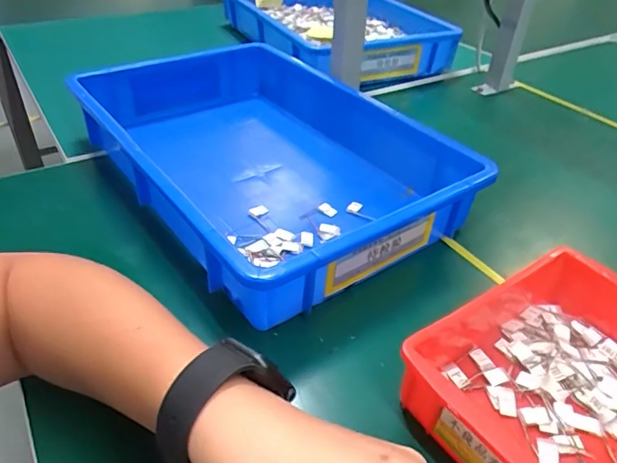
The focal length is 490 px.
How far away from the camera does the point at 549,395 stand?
0.353m

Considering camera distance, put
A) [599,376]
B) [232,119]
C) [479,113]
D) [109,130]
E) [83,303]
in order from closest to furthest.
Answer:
[83,303] → [599,376] → [109,130] → [232,119] → [479,113]

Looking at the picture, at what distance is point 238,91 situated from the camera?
697 mm

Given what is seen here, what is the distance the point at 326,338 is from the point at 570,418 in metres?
0.180

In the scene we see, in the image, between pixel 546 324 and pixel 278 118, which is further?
pixel 278 118

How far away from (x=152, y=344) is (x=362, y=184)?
1.134 feet

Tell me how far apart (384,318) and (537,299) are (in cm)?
13.1

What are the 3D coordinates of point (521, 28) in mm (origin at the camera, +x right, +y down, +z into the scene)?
(339, -325, 789)

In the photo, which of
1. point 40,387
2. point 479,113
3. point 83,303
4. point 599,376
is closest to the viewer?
point 83,303

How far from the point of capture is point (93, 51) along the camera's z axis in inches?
37.47

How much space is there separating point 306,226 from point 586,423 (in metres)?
0.294

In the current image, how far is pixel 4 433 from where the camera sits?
82.4 cm

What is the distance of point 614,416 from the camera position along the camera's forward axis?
1.131ft

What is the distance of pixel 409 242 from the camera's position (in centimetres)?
45.7

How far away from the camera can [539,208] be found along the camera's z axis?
62.3 cm

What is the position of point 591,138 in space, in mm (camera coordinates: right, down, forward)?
(412, -135, 722)

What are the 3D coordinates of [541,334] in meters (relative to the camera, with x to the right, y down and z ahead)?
(0.189, 0.083, 0.402)

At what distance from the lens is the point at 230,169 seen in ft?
1.910

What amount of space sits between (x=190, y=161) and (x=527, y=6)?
1.915 ft

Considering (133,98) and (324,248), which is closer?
(324,248)

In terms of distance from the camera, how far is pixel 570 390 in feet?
1.172

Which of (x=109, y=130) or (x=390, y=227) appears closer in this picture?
(x=390, y=227)

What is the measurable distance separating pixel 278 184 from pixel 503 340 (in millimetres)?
290
